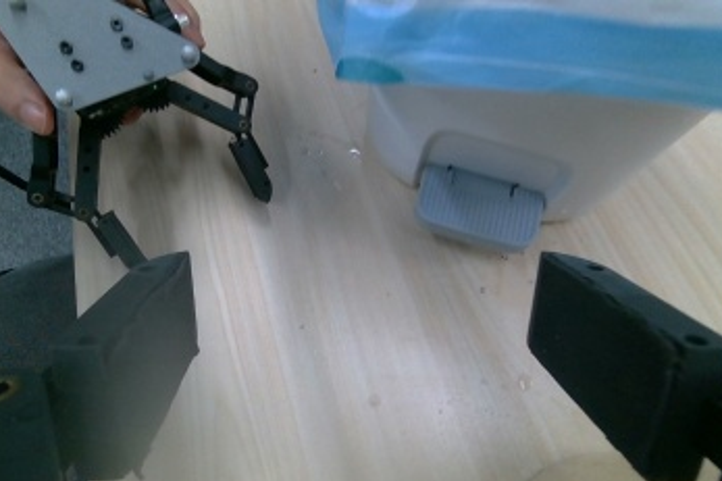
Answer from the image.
### Measure the grey push button at (477,209) for me, longest side. Roughly is fine. Write numbers in words.
Seven centimetres.

### Depth to the grey push button at (477,209), please. Roughly is fine. Write numbers in words.
Twenty-five centimetres.

